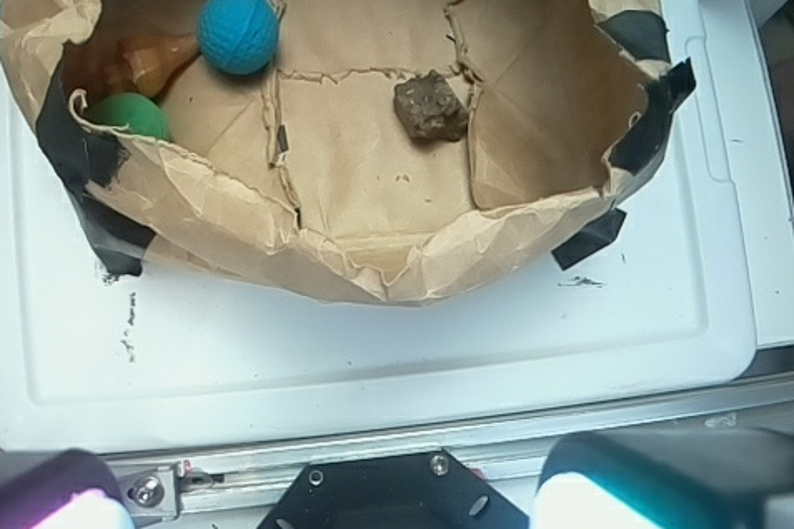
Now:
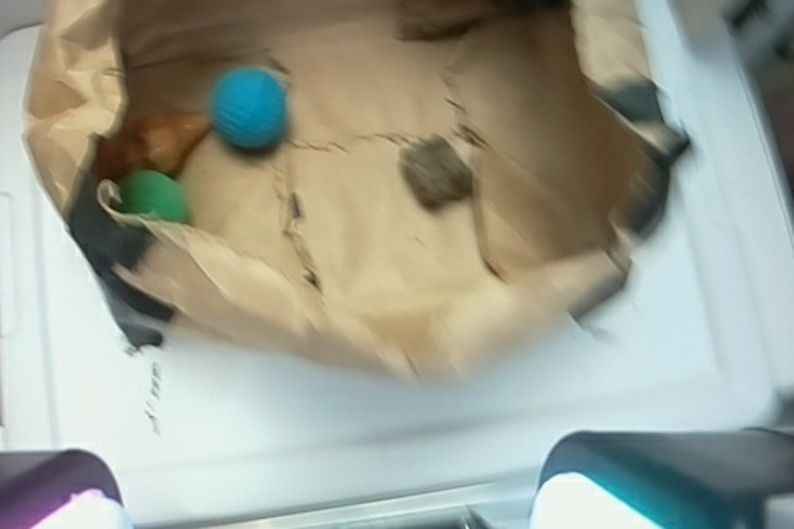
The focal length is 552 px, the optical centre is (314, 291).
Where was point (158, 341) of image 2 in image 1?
[138, 271]
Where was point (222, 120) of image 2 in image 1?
[210, 43]
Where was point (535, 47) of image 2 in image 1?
out of view
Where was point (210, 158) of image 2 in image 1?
[197, 85]
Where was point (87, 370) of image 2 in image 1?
[65, 297]
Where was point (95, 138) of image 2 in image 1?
[70, 46]
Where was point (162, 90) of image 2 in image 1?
[149, 10]
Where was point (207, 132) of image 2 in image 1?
[194, 57]
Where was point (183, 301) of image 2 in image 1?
[157, 222]
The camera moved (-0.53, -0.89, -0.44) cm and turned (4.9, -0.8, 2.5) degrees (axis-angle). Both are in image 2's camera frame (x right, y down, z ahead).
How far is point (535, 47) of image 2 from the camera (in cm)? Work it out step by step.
Same point in image 1: out of view, so can't triangulate
Estimated depth ~ 30.4 cm
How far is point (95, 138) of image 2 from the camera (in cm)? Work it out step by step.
Same point in image 1: (70, 46)
Lens distortion: too large to triangulate
Estimated depth ~ 18.7 cm
